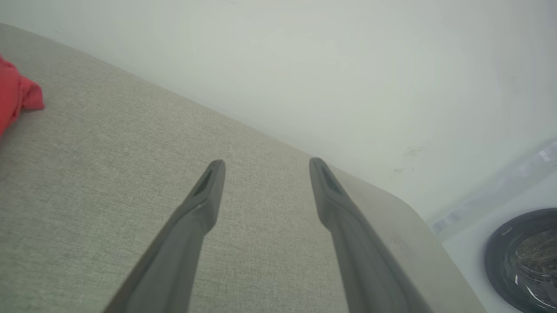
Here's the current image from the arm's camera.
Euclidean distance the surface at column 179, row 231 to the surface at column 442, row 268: 59.1 cm
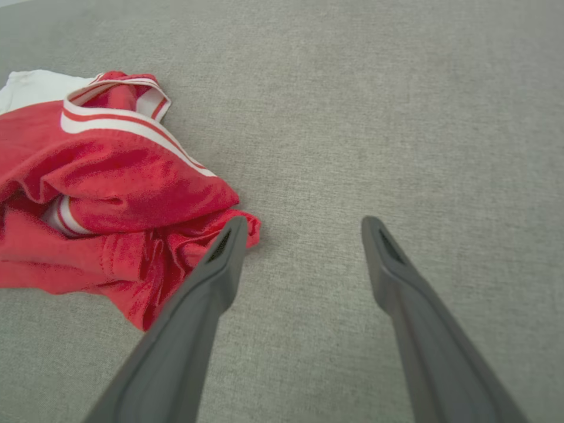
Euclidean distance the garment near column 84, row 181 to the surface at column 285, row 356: 13.4 cm
